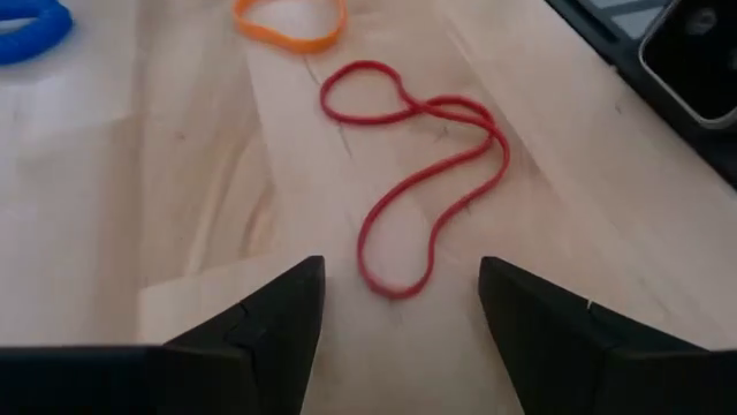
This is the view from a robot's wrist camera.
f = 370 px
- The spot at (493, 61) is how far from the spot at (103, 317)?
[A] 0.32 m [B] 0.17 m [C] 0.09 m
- [B] 0.17 m
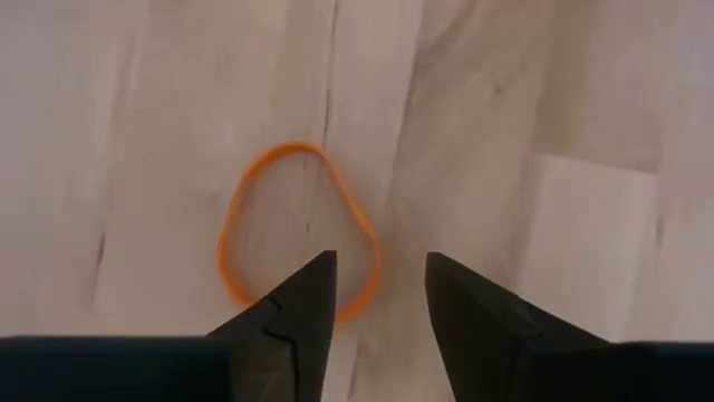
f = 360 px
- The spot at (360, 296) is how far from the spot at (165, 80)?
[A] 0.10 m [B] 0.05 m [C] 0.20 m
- [A] 0.10 m
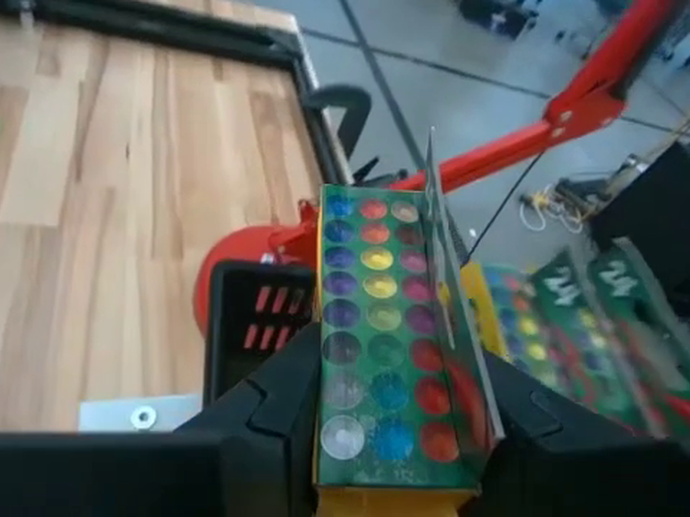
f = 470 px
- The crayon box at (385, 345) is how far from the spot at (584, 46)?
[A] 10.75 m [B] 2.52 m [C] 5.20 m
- [C] 5.20 m
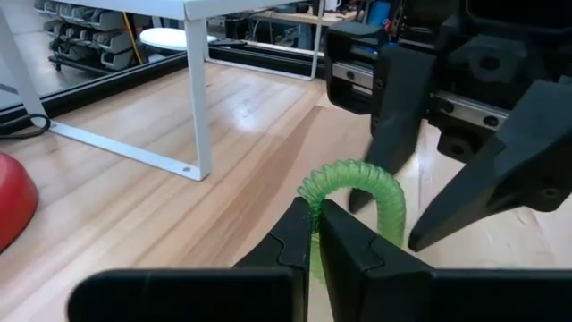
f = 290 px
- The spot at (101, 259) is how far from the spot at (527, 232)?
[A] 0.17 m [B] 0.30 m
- [B] 0.30 m
